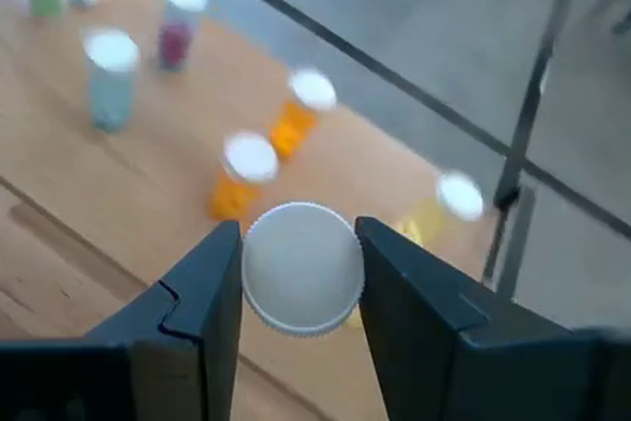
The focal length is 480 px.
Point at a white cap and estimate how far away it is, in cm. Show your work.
Pixel: (303, 258)
Opposite edges: (303, 203), (303, 335)
Size in the image = 335 - 203 = 132 px
Real size ≈ 2.6 cm
Distance from the camera = focal length · real size / size in the image = 480 · 2.6 / 132 = 9.5 cm
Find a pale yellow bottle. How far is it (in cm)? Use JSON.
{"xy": [449, 209], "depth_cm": 26.3}
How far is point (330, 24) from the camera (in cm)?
202.7
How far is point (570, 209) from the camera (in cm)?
183.2
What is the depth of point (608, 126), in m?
2.192
